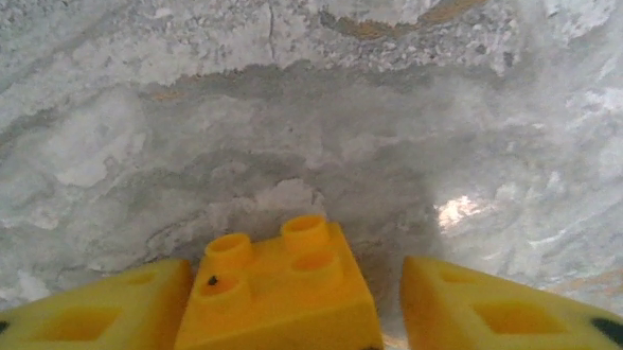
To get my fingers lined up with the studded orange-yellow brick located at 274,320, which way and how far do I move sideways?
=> left: 3 millimeters
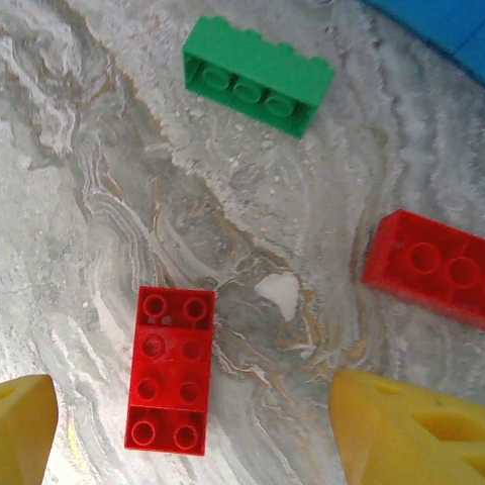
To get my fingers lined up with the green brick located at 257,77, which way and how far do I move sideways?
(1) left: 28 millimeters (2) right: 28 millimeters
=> (2) right: 28 millimeters
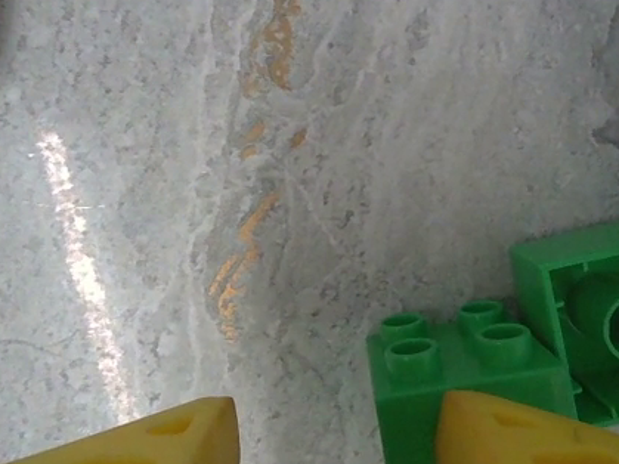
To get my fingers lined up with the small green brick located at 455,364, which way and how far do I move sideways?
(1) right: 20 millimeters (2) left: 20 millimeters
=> (1) right: 20 millimeters
